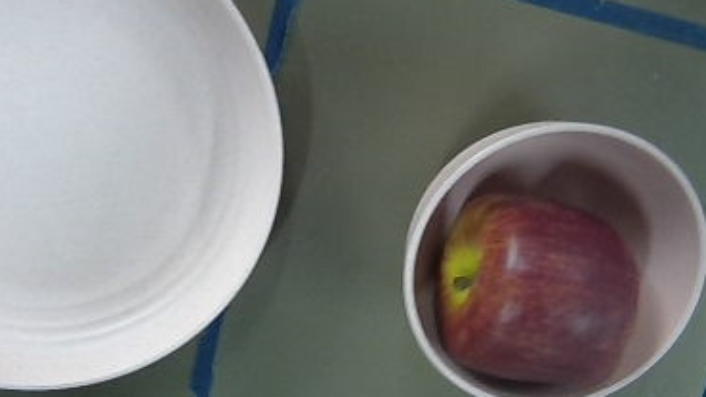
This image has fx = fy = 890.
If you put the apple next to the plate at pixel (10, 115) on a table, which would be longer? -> the plate
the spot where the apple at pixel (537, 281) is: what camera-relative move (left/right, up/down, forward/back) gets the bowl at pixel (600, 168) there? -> 3.3 cm to the left, then 4.4 cm down, then 3.4 cm back
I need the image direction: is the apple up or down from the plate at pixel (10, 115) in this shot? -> down
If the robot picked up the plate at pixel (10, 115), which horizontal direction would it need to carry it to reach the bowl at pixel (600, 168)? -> right
